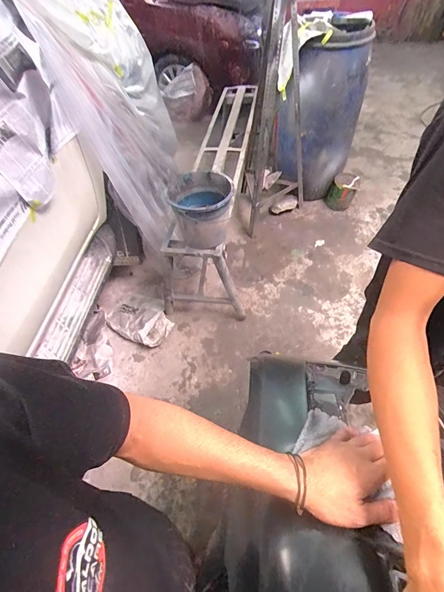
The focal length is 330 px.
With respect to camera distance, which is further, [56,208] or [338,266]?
[338,266]

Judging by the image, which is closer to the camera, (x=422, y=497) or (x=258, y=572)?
(x=422, y=497)

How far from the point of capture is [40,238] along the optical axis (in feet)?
3.298

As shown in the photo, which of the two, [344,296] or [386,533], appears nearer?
[386,533]

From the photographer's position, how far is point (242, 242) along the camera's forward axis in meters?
2.101

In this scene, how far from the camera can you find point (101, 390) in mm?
343

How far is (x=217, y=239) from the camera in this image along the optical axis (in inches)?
51.79

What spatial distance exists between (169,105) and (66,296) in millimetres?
1971

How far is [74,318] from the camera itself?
1179mm

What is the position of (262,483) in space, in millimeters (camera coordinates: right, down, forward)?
(51, 231, 402)

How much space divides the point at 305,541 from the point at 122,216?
54.88 inches

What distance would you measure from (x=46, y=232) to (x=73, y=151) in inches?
10.94

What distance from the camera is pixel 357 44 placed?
55.65 inches

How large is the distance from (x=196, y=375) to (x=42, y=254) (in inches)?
33.43

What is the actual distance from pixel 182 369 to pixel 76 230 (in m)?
0.774

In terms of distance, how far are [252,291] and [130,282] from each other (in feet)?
2.249

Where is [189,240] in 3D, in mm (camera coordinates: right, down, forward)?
(-129, -222, 1297)

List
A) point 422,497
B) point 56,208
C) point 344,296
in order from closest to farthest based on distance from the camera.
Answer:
point 422,497, point 56,208, point 344,296

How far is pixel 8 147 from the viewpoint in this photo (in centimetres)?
77.0

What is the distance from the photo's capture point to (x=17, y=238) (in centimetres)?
88.2

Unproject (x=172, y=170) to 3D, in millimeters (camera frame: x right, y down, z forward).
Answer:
(-267, -676, 1758)

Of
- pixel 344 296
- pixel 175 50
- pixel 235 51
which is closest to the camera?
pixel 344 296

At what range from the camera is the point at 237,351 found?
1639mm
